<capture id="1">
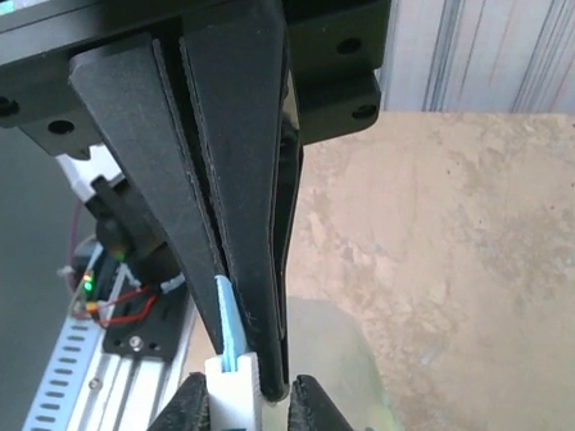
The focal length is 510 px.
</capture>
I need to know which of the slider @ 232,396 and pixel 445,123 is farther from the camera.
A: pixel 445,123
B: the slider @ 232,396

A

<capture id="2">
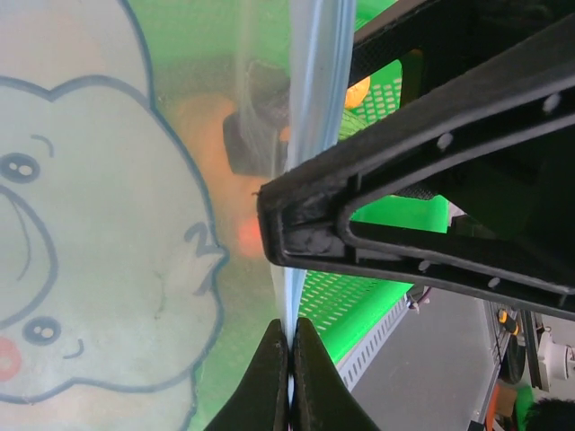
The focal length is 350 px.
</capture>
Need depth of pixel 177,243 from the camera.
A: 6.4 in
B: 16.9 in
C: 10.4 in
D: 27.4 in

C

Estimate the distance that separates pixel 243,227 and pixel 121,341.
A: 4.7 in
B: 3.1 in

A

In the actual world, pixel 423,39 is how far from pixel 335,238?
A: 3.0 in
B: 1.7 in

A

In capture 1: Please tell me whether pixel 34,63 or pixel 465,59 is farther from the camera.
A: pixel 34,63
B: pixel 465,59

B

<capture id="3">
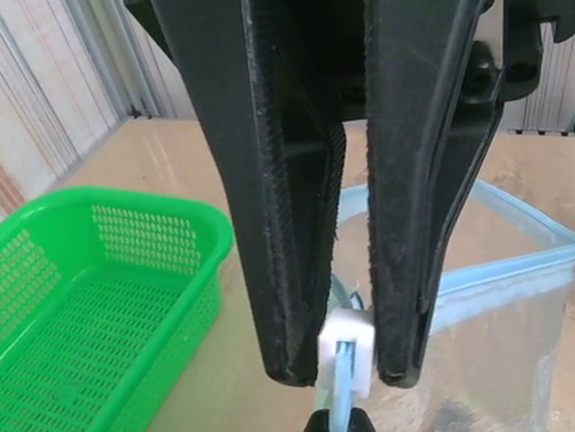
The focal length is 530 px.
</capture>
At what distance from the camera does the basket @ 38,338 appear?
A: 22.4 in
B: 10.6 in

A

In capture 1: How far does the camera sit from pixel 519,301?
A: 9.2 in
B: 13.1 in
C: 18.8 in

C

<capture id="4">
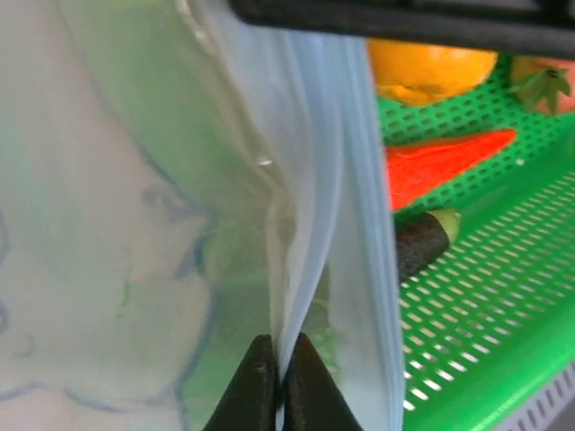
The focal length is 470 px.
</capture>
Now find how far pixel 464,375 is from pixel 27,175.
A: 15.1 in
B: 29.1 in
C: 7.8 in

C

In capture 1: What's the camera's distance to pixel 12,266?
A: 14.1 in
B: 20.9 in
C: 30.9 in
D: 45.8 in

B

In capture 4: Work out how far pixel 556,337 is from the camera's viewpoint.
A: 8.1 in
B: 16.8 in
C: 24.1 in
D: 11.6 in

A

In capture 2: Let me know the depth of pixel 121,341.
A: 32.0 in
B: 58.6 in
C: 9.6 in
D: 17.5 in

C

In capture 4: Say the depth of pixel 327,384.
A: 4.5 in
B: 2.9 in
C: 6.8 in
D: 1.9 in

B

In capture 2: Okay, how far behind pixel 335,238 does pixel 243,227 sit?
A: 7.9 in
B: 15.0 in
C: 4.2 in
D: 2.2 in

A

